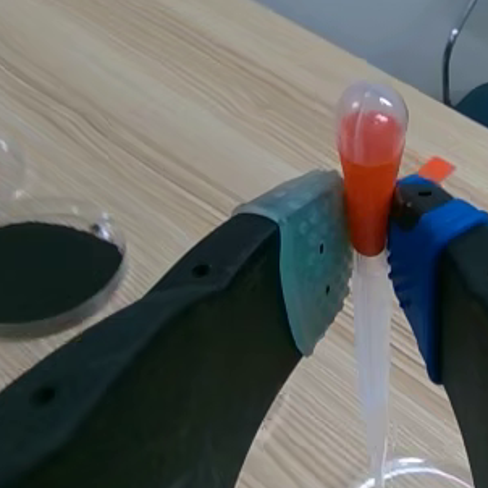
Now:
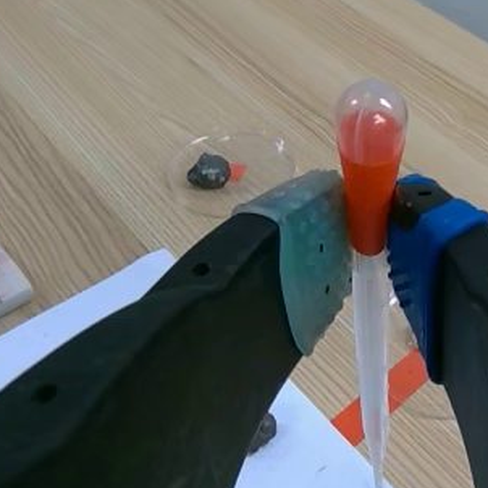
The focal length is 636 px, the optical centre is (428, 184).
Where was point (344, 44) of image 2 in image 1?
[116, 27]
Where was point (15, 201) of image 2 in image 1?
out of view
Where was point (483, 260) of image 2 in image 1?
on the gripper
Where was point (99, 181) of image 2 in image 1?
out of view
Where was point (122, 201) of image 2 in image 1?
out of view
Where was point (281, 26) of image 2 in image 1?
[37, 8]
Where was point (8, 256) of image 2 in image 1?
out of view
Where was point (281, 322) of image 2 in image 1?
on the gripper
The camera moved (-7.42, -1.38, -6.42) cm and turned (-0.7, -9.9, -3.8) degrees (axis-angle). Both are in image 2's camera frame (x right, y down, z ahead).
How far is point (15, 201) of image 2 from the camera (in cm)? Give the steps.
In image 1: out of view, so can't triangulate
Estimated depth ≈ 43.1 cm
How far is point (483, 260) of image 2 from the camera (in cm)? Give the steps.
In image 1: it moves with the camera, so can't triangulate
Estimated depth ≈ 8.9 cm
